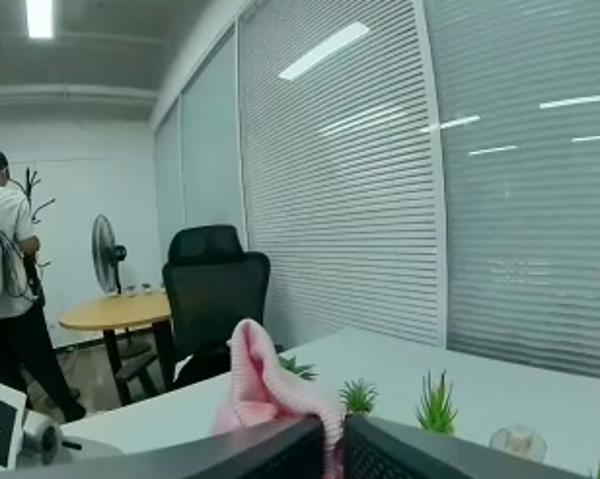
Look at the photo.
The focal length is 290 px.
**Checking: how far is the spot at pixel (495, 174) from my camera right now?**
618 millimetres

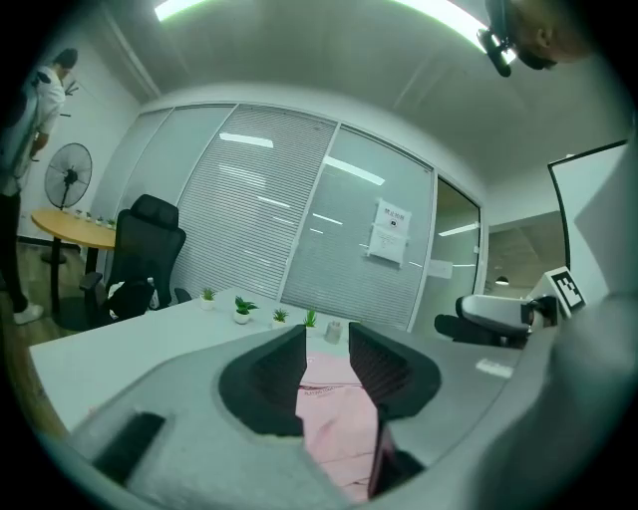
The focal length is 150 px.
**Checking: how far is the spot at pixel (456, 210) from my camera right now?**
1402 millimetres

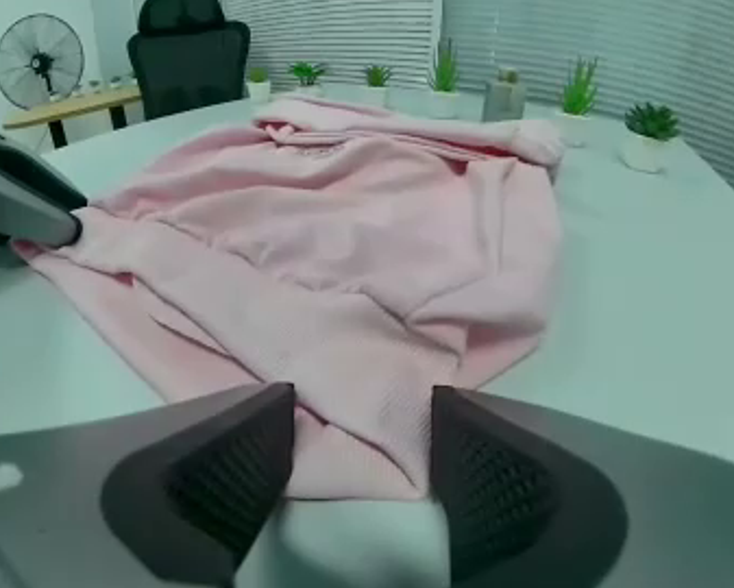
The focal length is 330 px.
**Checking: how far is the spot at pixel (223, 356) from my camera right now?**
133 millimetres

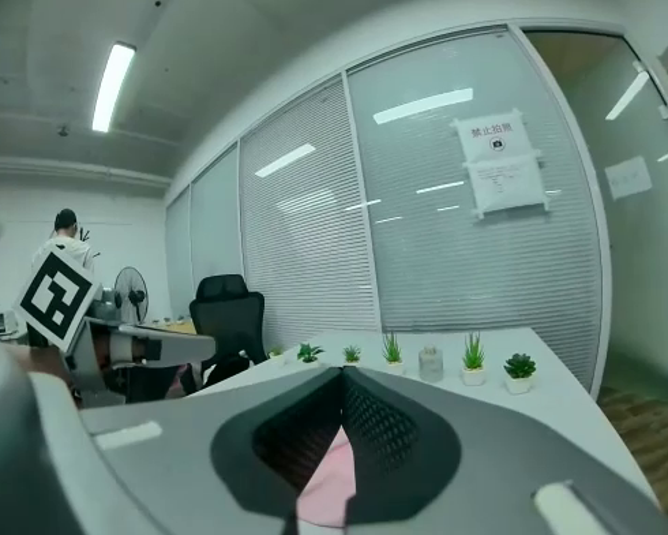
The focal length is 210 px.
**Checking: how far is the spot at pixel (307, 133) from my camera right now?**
1241 millimetres

